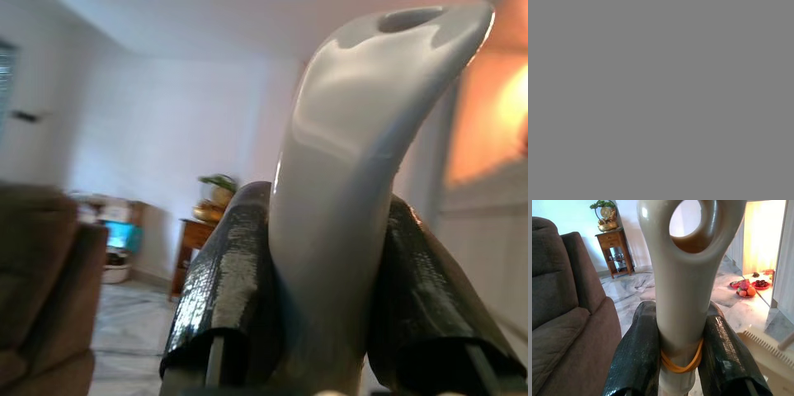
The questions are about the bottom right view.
The surface at (785, 260) — depth?

around 41.0 inches

What is the depth value of the surface at (684, 380)?

around 3.3 inches

Where along the depth axis is the surface at (543, 380), counting from the camera?

around 18.8 inches

Can you tell if the surface at (569, 237) is closer to the camera than the surface at (658, 308)? Reply YES or NO.

NO

what depth is the surface at (542, 221) at

around 28.6 inches

what depth is the surface at (566, 270) at

around 29.4 inches

The surface at (684, 380) is how far from the surface at (658, 308)?

around 1.8 inches

The surface at (785, 260) is how far from the surface at (566, 270)?

around 48.7 inches

